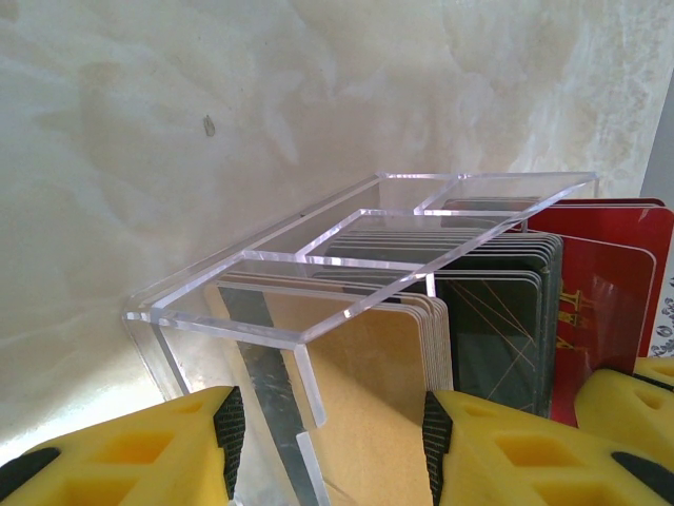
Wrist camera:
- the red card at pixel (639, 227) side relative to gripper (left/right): Right.
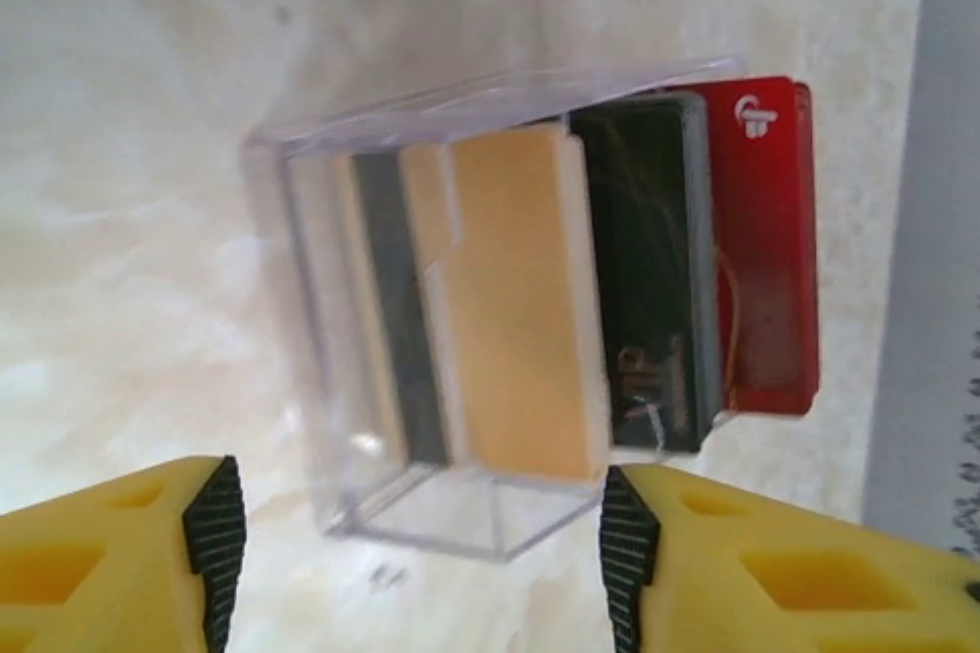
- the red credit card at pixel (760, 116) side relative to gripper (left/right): Right.
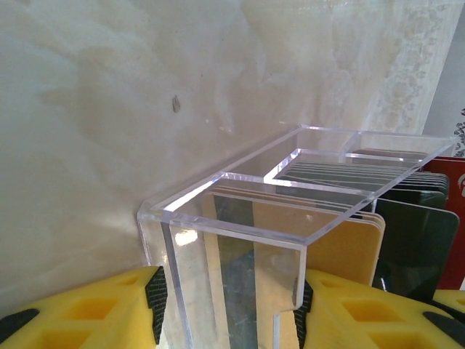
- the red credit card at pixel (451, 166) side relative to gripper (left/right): Right.
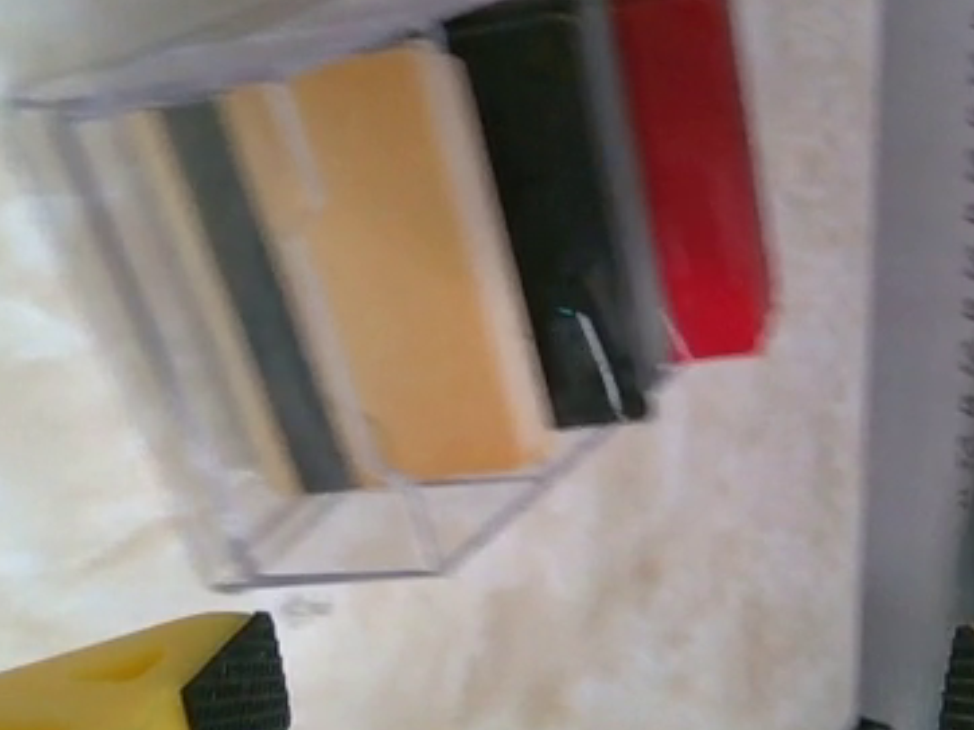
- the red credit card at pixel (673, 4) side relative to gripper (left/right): Right.
